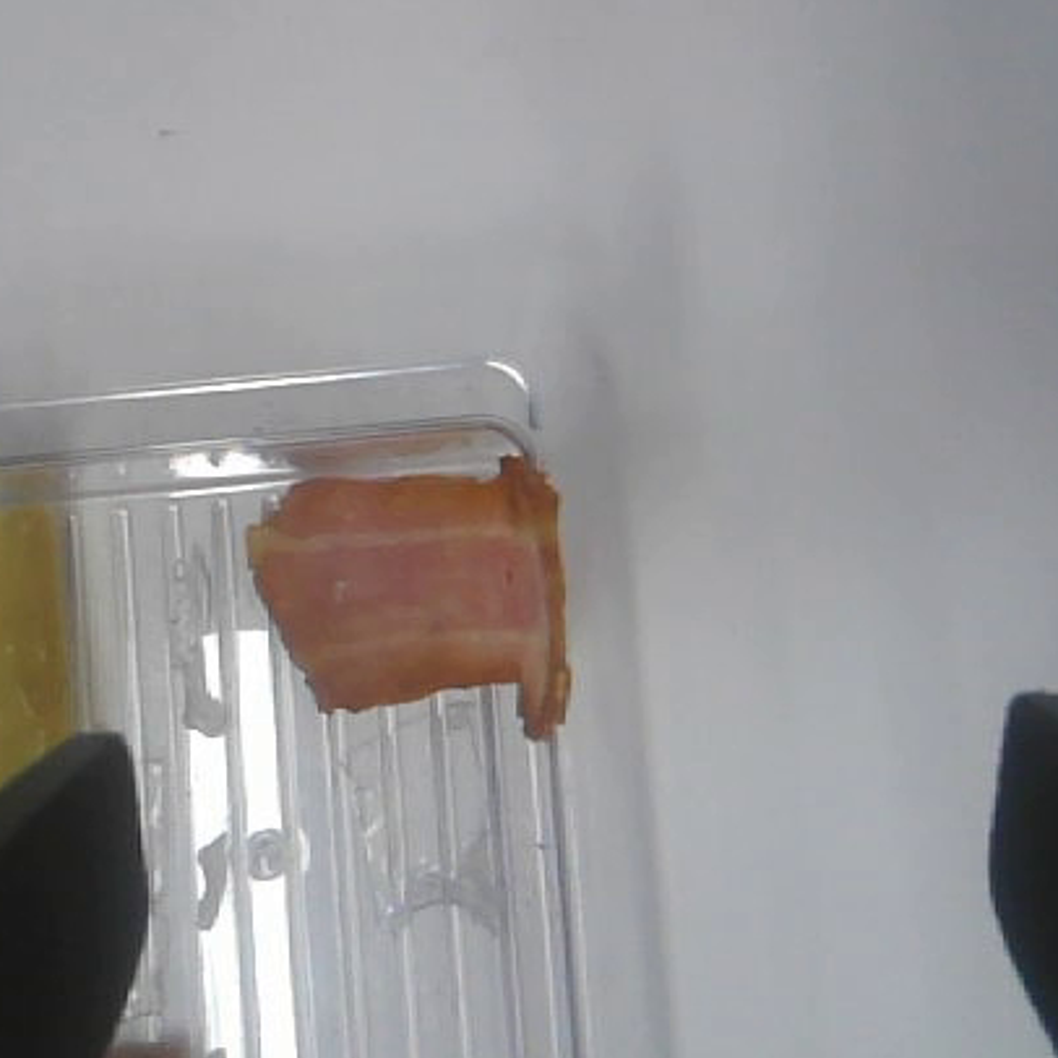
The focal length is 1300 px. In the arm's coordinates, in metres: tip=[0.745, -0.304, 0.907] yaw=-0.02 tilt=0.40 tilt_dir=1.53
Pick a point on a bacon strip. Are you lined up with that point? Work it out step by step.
Bacon strip: at (407, 587)
Where the gripper would land: (522, 642)
Offset right in the picture ≈ -0.024 m
Offset up in the picture ≈ 0.012 m
Picture right, in the arm's axes = (cos(yaw), sin(yaw)) = (cos(-0.02), sin(-0.02)) = (1.000, -0.020)
Picture up, in the arm's axes = (-sin(yaw), cos(yaw)) = (0.020, 1.000)
Move = offset right * picture right + offset up * picture up = -0.024 * (1.000, -0.020) + 0.012 * (0.020, 1.000) = (-0.024, 0.012) m
Goal = tip + move = (0.745, -0.304) + (-0.024, 0.012) = (0.721, -0.292) m
Length of the move = sqrt((-0.024)^2 + 0.012^2) = 0.027 m
Lined up (within 0.02 m)? 0.027 >= 0.02, so no
